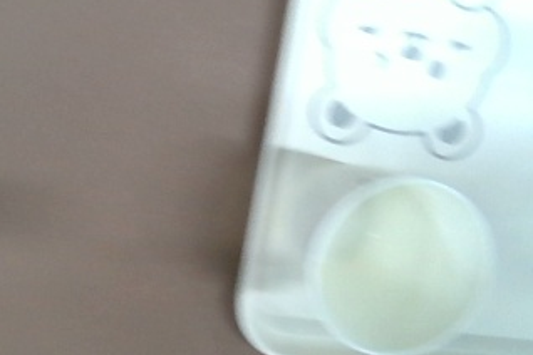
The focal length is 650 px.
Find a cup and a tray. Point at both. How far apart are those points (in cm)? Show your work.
Cup: at (403, 267), depth ≈ 33.4 cm
Tray: at (297, 99), depth ≈ 32.3 cm
Gap in the image plane ≈ 10.2 cm
Depth gap = 33.4 − 32.3 = 1.1 cm
Total distance = √(gap in the image plane² + depth gap²) = √(10.2² + 1.1²) = 10.3 cm
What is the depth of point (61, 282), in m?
0.33
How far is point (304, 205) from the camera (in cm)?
32.7
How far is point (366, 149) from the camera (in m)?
0.34
